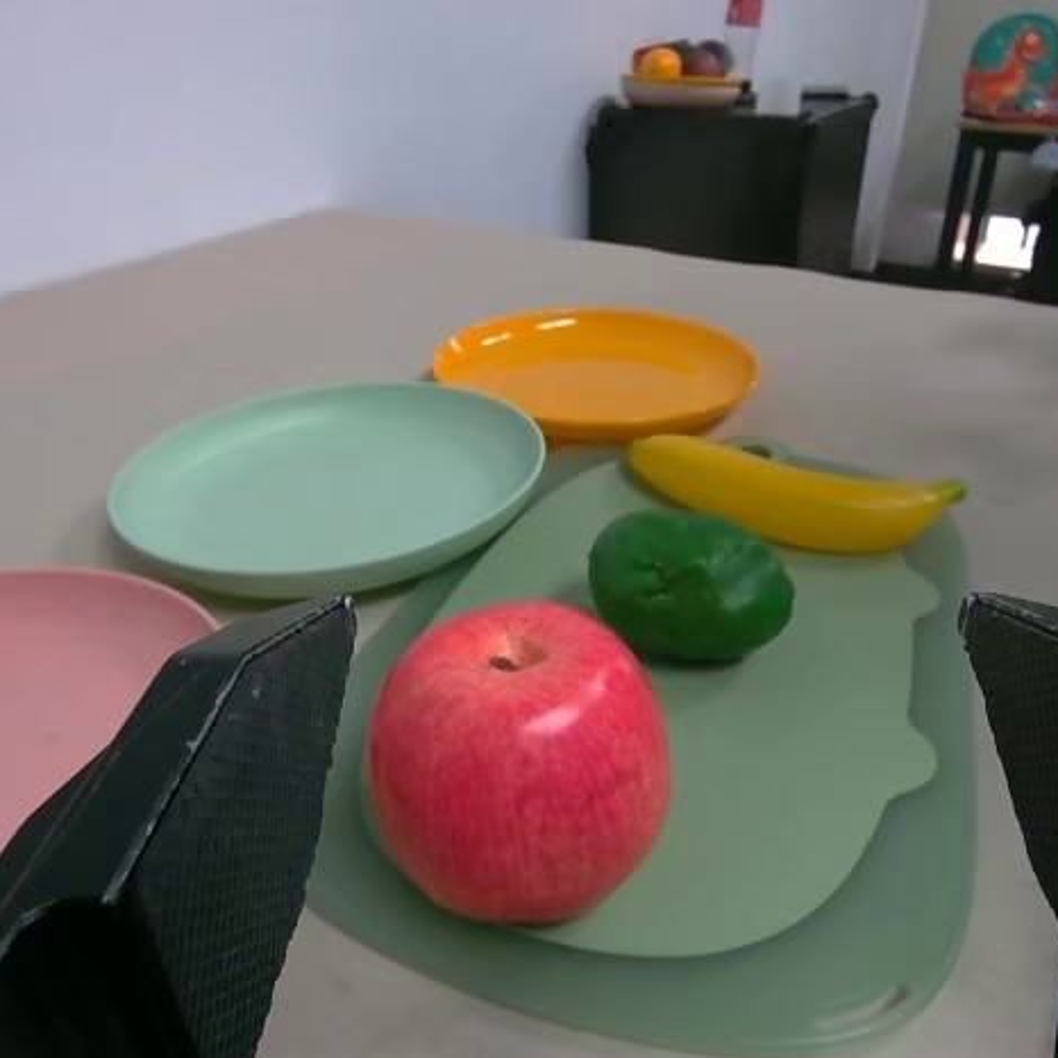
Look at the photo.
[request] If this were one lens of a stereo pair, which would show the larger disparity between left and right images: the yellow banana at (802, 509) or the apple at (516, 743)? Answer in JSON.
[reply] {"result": "the apple"}
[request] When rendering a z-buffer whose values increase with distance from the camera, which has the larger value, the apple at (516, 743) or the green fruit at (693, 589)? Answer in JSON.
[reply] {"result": "the green fruit"}
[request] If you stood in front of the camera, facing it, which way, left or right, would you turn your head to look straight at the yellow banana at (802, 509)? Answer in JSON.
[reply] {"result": "left"}
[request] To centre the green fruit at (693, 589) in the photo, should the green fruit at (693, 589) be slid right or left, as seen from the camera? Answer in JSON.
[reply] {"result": "left"}
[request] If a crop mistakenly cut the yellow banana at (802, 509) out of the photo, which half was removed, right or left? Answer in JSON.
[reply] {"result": "right"}
